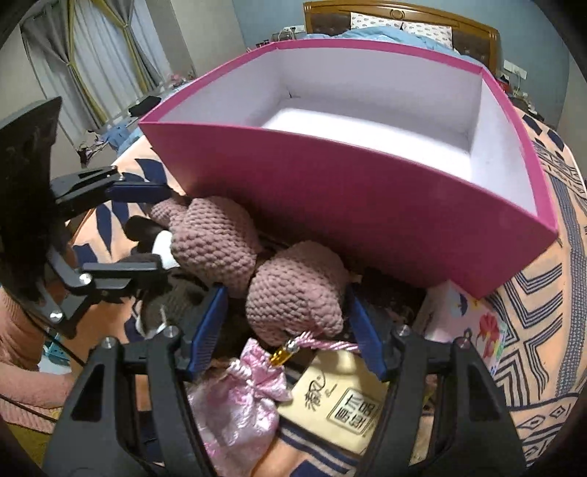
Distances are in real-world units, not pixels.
Input: Please compute the straight-line distance between the spot at pixel x=236, y=159 and the spot at pixel x=273, y=63. No need to be exact. Answer in a sentence.
Output: It comes to 252 millimeters.
Input: In this picture, how far from the camera is the spot at pixel x=414, y=300? No need to be exact. Tell me briefly.
Output: 117 millimeters or so.
Input: Which object has the greater depth, the spot at pixel x=273, y=63 or the spot at pixel x=102, y=196? Answer in a sentence.
Output: It would be the spot at pixel x=273, y=63.
Input: What's the camera's distance to the spot at pixel x=184, y=77? No need to be exact. Tell me briefly.
Output: 1927 millimeters.
